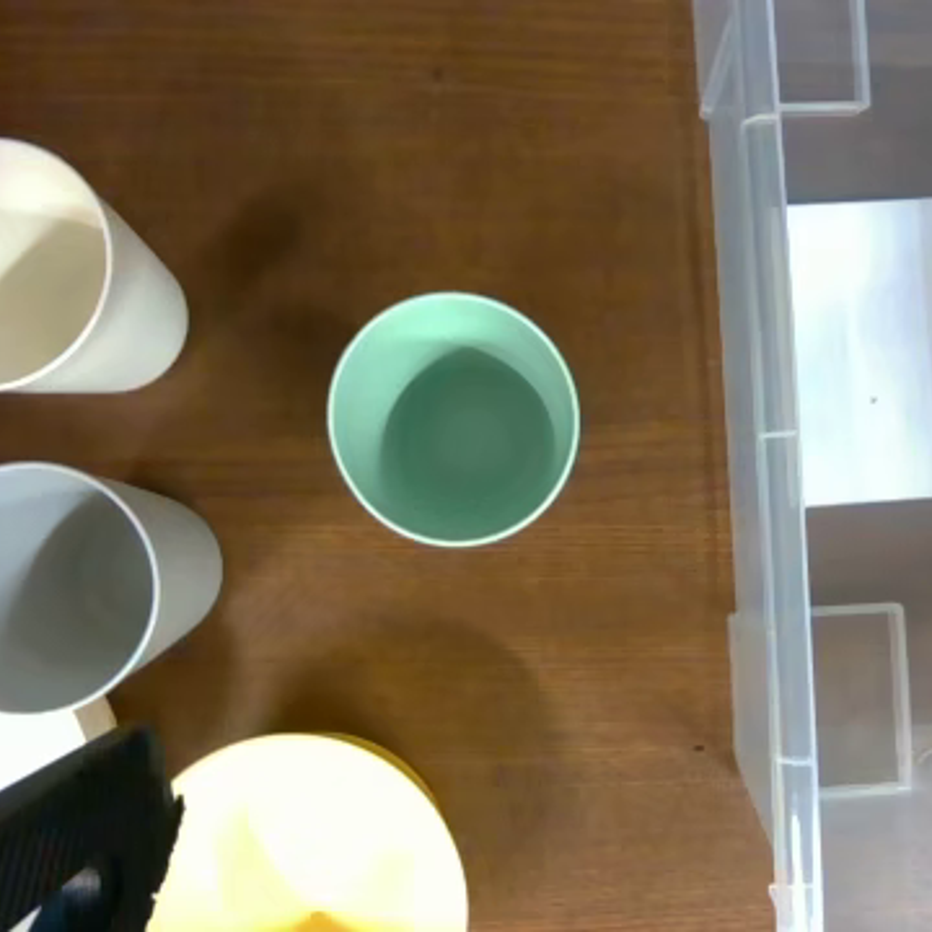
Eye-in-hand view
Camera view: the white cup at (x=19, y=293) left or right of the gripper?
Left
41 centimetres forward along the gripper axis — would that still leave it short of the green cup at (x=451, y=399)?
No
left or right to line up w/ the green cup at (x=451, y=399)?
Left
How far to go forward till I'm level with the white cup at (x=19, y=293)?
Around 23.6 centimetres
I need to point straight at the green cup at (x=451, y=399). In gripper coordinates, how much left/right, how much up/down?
Left by 5.2 centimetres, then down by 5.0 centimetres
